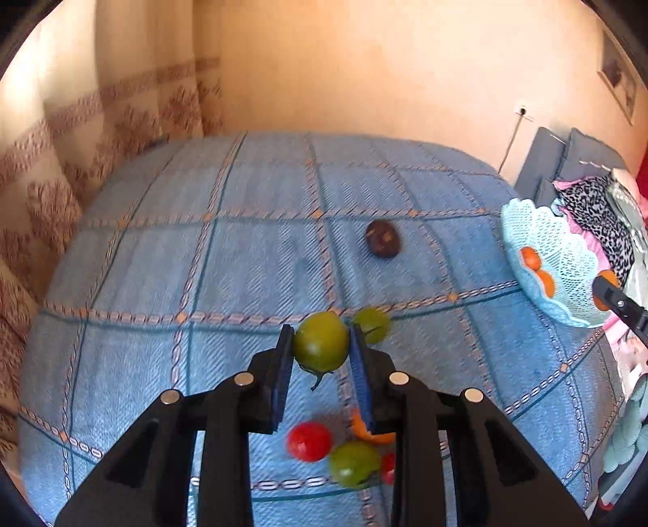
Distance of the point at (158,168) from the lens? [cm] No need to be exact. 33
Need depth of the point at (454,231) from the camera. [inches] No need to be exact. 12
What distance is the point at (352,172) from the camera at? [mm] 361
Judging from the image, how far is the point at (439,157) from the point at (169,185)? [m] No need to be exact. 0.50
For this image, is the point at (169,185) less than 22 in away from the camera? yes
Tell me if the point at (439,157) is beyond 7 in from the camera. yes
